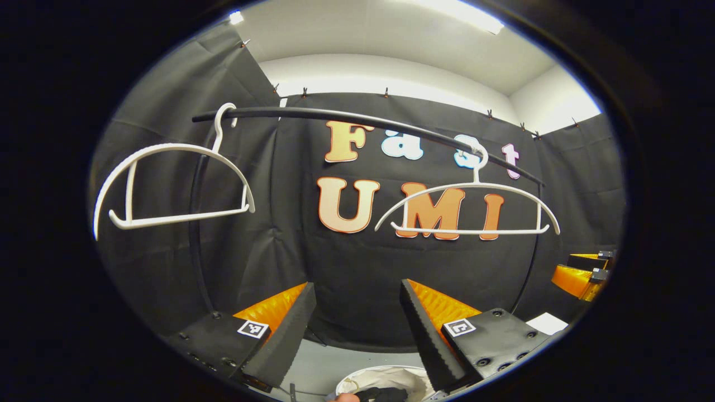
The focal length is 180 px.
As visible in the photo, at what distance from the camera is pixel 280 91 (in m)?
1.087

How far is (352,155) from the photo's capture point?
0.969 metres

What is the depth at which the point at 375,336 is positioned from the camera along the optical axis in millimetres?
869

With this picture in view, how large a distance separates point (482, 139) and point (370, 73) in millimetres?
1226

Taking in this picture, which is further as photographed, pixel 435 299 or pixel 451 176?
pixel 451 176

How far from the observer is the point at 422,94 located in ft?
3.779

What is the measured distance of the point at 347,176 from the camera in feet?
3.182

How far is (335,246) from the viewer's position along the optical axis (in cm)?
95.9

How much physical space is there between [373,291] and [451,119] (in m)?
1.299

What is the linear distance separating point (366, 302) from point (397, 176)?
0.840 meters

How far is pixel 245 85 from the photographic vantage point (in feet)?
1.730

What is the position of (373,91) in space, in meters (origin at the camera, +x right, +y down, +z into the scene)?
(0.127, -0.911, 1.060)

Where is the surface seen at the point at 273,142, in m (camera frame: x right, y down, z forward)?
(-0.511, -0.418, 0.961)

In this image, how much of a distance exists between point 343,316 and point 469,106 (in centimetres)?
195.3

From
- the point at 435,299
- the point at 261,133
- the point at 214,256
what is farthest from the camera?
the point at 261,133

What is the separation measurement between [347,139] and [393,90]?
812mm

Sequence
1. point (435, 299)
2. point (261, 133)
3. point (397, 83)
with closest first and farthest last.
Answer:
point (435, 299), point (261, 133), point (397, 83)

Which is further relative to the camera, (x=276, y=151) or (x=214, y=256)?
(x=276, y=151)

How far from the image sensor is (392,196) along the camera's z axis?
0.917m

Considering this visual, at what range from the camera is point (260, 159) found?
866 millimetres

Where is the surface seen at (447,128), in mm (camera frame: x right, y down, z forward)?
(575, -527, 931)

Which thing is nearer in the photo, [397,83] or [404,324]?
[404,324]

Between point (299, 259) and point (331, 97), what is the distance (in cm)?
123.3
